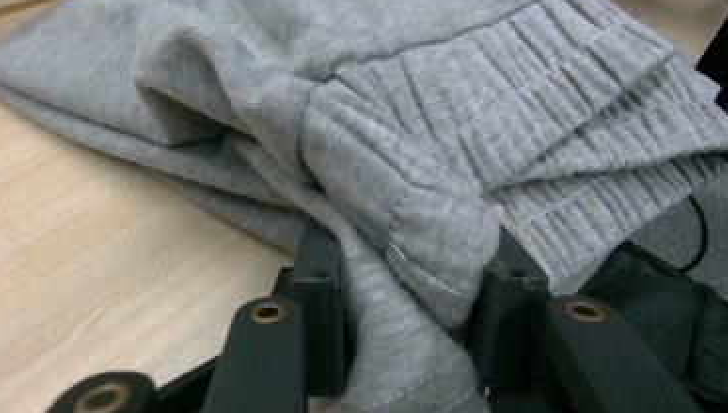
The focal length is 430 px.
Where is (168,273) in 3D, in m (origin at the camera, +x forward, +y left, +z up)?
(0.112, 0.051, -0.018)

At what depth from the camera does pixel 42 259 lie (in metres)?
0.11

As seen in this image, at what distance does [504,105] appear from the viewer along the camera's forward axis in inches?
4.34

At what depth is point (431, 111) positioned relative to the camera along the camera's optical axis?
3.94 inches

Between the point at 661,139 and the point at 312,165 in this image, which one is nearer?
the point at 312,165

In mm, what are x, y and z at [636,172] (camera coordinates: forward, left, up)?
(128, -82, 10)

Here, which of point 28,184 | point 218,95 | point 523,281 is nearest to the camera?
point 523,281

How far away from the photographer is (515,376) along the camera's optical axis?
7.8cm

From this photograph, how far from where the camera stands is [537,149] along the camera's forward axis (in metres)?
0.11

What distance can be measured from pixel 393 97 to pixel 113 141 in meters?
0.07

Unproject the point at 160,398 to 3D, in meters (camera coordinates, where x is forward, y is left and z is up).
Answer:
(0.061, 0.029, -0.027)

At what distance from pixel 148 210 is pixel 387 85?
0.250 feet

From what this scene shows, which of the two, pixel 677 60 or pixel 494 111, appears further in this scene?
pixel 677 60

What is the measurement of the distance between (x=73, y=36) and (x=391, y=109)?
4.39 inches

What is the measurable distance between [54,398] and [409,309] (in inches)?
3.15

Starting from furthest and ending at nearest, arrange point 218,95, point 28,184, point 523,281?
point 28,184, point 218,95, point 523,281

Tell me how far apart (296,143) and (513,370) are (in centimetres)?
6.3

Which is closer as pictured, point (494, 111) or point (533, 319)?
point (533, 319)

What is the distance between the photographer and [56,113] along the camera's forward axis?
0.12 m

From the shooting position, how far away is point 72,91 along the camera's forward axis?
0.12 metres

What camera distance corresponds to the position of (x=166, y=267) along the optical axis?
11.3 centimetres

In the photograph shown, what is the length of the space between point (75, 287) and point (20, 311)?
0.01 meters

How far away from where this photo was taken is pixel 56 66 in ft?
0.41
